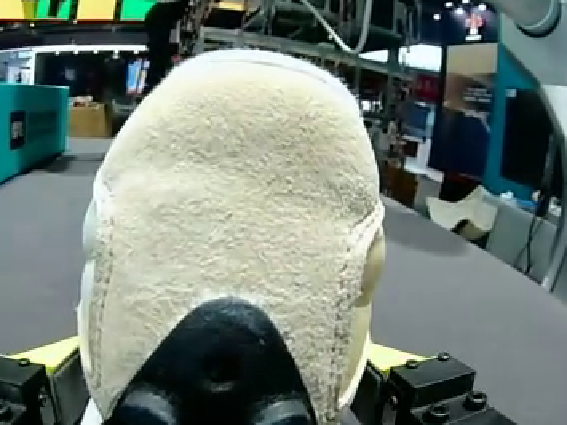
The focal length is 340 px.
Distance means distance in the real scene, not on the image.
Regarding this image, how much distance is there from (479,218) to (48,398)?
2.290 m

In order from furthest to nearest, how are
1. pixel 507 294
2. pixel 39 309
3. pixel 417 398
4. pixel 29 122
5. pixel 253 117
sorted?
1. pixel 29 122
2. pixel 507 294
3. pixel 39 309
4. pixel 417 398
5. pixel 253 117

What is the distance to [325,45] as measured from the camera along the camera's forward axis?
2.398m

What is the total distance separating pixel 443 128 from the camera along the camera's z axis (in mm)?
3723

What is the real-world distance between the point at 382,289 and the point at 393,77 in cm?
273.8

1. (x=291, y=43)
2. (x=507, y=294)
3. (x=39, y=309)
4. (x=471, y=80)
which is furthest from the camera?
(x=471, y=80)

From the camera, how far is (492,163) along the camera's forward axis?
204.2 centimetres

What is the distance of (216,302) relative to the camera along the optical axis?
0.136 feet

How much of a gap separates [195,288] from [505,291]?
0.320 meters

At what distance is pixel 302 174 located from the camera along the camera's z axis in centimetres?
4.7

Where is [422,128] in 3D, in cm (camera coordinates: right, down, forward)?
(179.3, -105.7, 397.1)

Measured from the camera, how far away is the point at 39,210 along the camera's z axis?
0.278 meters

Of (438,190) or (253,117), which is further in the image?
(438,190)

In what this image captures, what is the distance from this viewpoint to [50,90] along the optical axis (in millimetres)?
473

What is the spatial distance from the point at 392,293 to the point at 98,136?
3.484 m

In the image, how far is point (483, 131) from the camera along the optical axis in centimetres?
316.3

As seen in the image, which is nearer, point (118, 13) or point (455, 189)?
point (455, 189)

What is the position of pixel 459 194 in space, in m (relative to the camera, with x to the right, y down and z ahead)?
(1.883, -0.201, 3.258)

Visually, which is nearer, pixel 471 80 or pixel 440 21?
pixel 471 80

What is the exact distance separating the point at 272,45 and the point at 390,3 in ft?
3.677

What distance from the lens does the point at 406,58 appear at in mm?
2707

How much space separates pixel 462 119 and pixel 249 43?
263.0 centimetres

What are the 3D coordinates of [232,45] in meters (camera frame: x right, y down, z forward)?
(-0.328, -1.185, 2.173)
